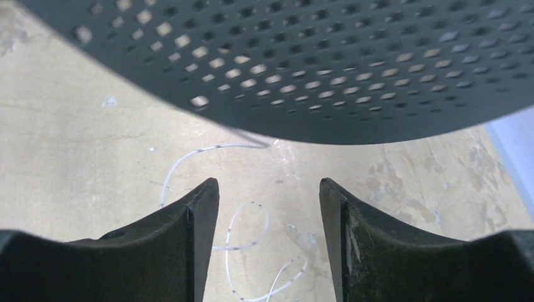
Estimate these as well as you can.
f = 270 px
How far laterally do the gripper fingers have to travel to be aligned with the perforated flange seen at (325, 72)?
Right by 0.013 meters
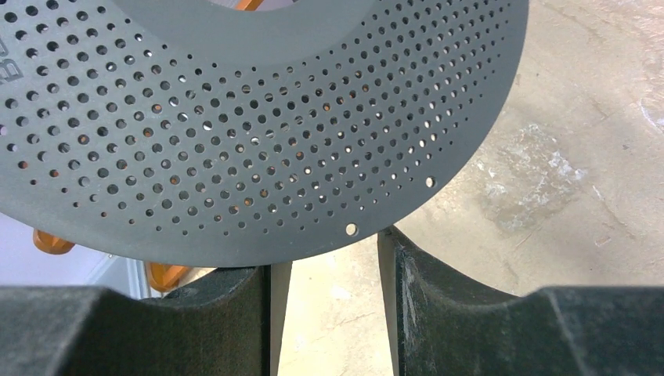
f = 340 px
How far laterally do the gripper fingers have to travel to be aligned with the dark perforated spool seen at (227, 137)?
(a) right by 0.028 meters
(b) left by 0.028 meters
b
